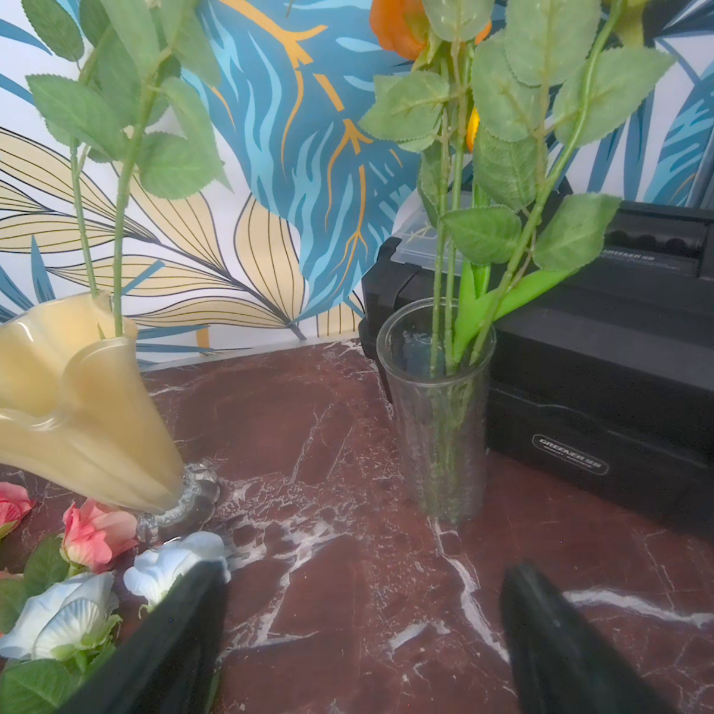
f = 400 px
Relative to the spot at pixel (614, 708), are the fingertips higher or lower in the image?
higher
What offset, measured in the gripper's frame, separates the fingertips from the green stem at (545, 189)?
0.095 metres to the right, 0.065 metres up and 0.159 metres forward
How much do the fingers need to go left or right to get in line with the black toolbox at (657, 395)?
0.193 metres to the right
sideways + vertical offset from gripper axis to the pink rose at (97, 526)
0.257 metres to the left and 0.229 metres down
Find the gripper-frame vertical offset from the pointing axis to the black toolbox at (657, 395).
0.053 metres down
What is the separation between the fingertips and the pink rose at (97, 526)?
0.404 metres
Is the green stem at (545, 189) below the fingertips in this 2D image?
no
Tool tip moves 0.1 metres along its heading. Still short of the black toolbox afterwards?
yes
